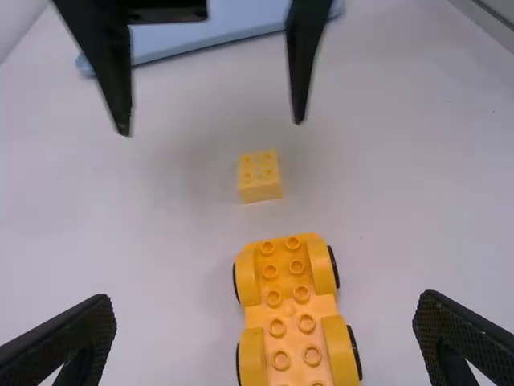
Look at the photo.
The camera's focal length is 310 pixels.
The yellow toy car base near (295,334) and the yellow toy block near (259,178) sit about 114mm from each other.
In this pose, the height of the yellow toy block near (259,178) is 22mm.
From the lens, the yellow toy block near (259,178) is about 236mm away.
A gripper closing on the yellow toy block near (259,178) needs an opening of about 32mm.
